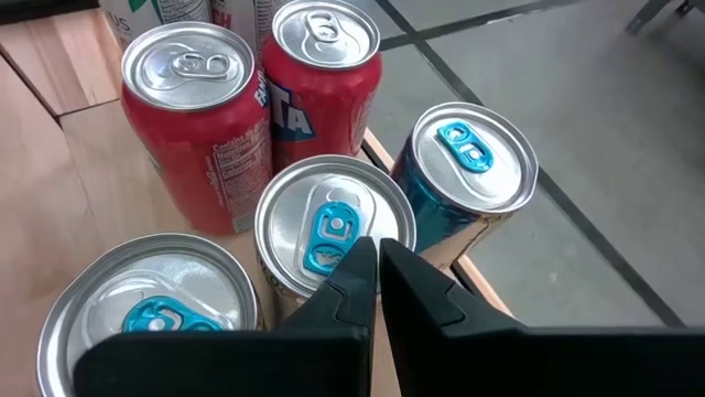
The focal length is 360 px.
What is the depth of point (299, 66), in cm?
16.7
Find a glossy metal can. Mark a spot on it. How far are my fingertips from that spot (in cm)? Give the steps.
Where the fingertips would meet: pixel (385, 255), depth ~ 10.9 cm
Glossy metal can: pixel (466, 167), depth ~ 13.3 cm
Ahead = object depth - fingertip depth = 13.3 - 10.9 = 2.4 cm
Right of the fingertips ~ 3.3 cm
Down from the fingertips ~ -2.9 cm
Straight-line distance = sqrt(ahead**2 + right**2 + down**2) = sqrt(2.4**2 + 3.3**2 + (-2.9)**2) = 5.0 cm
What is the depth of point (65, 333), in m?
0.09
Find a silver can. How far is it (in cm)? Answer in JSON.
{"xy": [167, 282], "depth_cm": 9.8}
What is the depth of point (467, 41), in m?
1.85
